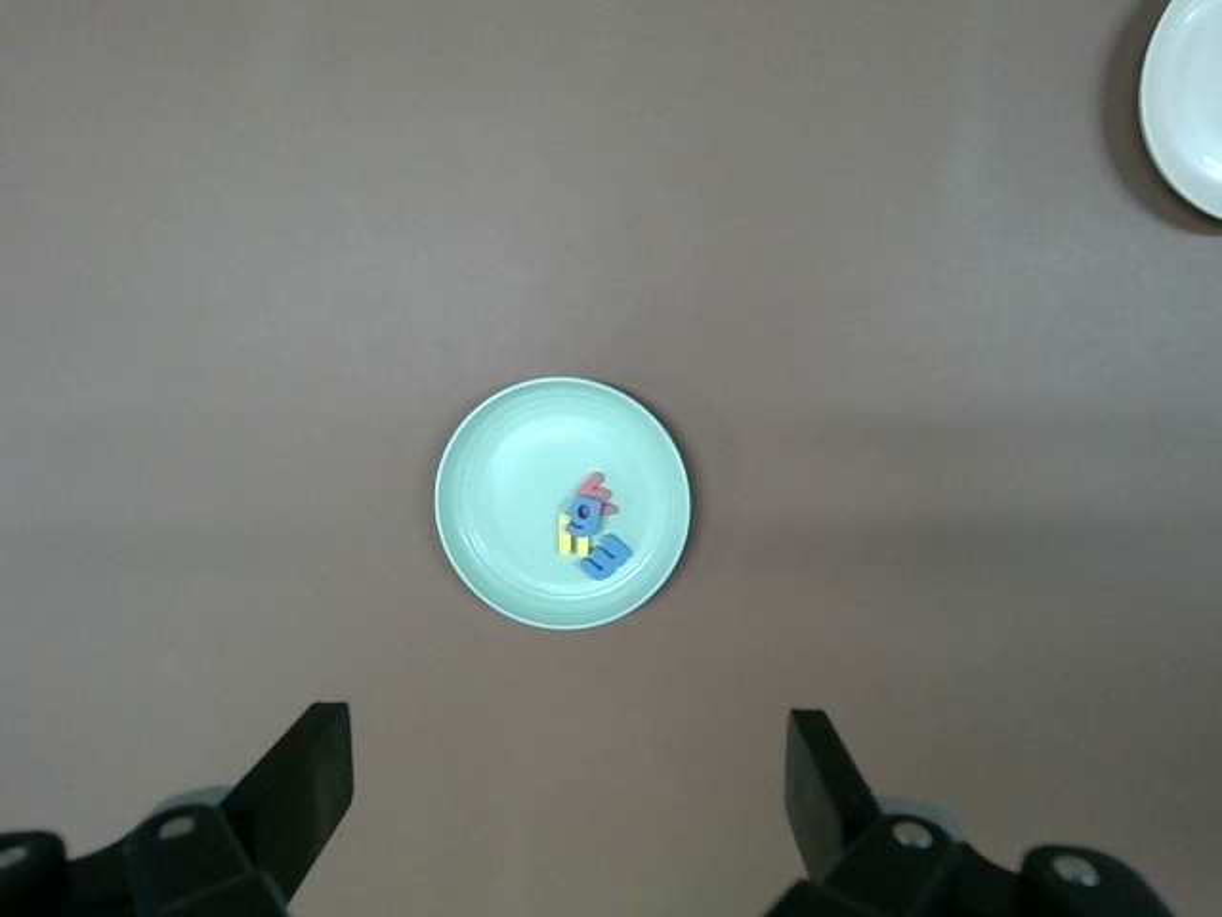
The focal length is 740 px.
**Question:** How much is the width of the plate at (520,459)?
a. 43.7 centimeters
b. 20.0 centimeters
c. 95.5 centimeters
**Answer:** b. 20.0 centimeters

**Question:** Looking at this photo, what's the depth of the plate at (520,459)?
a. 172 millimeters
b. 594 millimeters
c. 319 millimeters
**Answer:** b. 594 millimeters

